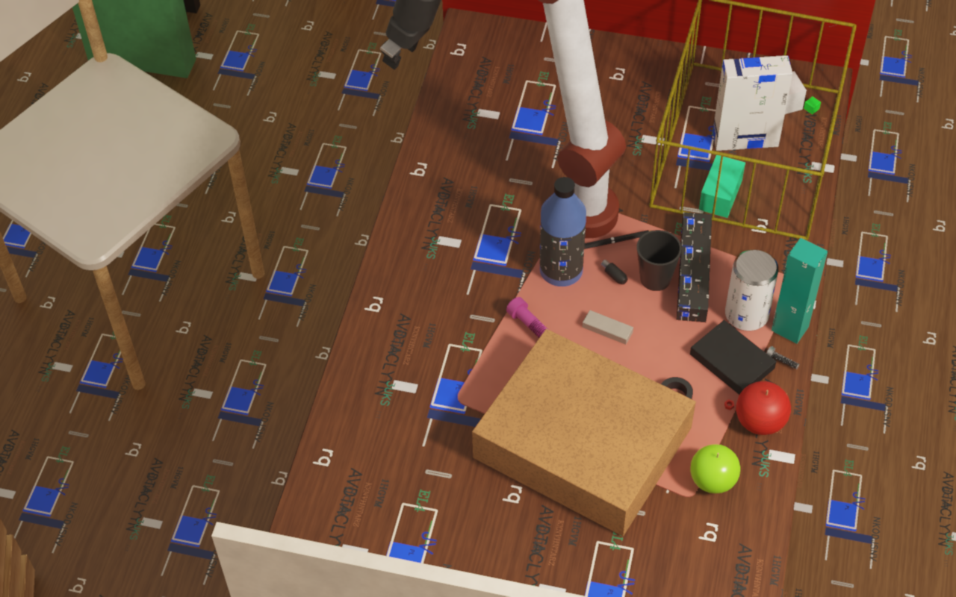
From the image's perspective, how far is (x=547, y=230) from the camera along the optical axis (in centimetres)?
242.2

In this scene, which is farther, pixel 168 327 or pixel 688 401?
pixel 168 327

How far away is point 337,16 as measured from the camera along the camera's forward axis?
4.212 metres

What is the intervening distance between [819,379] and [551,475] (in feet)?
4.707

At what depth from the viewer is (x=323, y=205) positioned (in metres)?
3.841

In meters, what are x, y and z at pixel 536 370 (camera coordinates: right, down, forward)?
(0.084, 0.103, 2.338)

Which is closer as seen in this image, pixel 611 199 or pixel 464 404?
pixel 464 404

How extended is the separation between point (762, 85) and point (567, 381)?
23.55 inches

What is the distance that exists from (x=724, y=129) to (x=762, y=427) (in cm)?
55.8

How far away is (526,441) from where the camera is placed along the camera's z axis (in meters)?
2.269

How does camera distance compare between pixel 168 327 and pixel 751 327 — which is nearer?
pixel 751 327

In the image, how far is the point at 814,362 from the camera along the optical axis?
3556mm

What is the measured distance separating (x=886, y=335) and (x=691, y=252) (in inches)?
48.71

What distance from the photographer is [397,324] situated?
8.146 ft

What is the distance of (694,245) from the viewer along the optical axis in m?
2.515

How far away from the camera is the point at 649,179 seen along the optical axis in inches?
104.06

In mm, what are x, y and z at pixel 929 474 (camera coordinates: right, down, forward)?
(934, 364, 3387)
